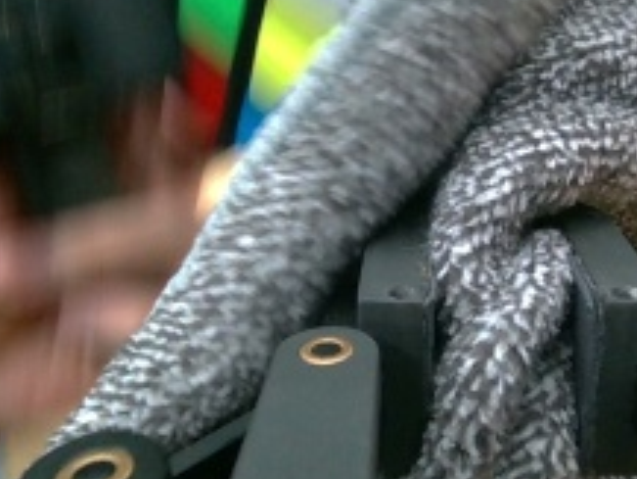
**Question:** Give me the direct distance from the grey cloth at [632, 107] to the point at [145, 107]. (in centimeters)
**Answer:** ~16.0 centimeters

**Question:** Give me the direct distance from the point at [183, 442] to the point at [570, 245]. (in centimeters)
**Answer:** ~5.4 centimeters

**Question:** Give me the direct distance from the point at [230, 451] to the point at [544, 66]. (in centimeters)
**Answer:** ~6.5 centimeters

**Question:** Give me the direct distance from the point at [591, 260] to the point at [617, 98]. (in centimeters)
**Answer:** ~2.6 centimeters

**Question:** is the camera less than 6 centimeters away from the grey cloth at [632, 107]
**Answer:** no

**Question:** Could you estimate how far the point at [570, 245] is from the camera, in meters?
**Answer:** ~0.082 meters

